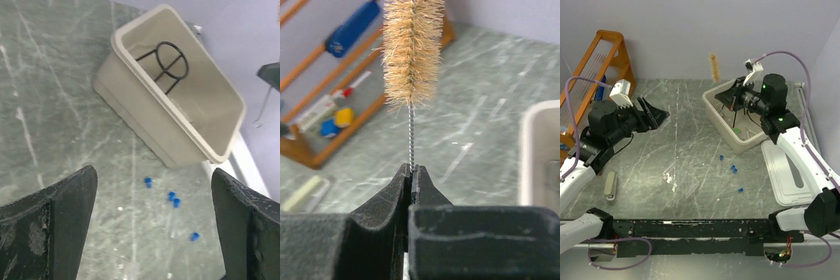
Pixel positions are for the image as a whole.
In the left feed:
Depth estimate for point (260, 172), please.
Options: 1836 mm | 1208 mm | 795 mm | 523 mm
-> 795 mm
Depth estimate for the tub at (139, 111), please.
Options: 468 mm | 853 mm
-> 468 mm
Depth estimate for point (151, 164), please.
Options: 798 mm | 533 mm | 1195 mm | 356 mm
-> 533 mm
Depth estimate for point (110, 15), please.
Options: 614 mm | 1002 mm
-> 614 mm
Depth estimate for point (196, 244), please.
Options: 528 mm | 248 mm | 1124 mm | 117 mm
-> 528 mm
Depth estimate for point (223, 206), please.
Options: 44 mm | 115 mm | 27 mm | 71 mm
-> 115 mm
